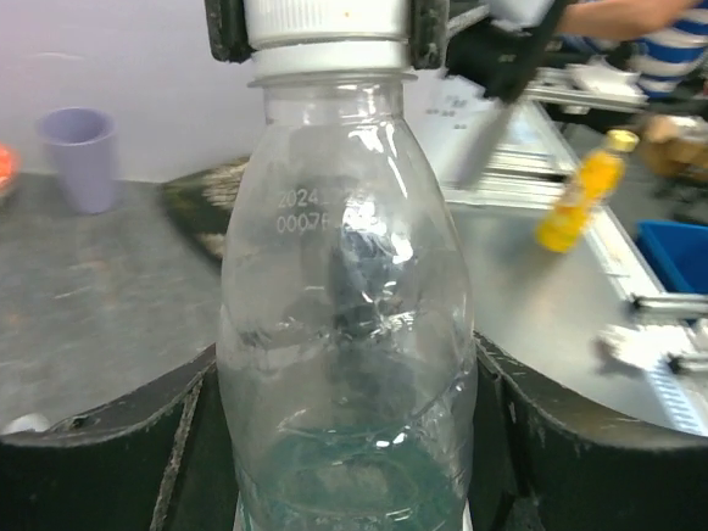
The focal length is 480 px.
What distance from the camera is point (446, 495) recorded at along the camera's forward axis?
0.315 ft

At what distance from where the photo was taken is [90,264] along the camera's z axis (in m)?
0.629

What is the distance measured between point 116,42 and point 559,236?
0.732 metres

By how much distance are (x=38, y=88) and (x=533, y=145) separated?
36.57 inches

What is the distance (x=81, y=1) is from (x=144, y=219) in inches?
11.41

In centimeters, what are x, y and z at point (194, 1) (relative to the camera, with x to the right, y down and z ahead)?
(-21.1, -34.8, 62.7)

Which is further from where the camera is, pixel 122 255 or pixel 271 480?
pixel 122 255

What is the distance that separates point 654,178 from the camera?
105.73 inches

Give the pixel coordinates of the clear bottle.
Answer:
(346, 339)

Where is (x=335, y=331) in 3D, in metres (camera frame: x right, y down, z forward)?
(-0.003, 0.012, 0.084)

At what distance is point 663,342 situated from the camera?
0.724 metres

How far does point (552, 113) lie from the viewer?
1.268 metres

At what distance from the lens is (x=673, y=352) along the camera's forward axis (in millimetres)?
712

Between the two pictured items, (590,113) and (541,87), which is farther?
(590,113)

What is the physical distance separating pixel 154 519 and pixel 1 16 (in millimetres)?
778

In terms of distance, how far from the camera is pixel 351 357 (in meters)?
0.084

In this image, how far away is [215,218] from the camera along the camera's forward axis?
710mm

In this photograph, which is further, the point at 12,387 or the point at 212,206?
the point at 212,206
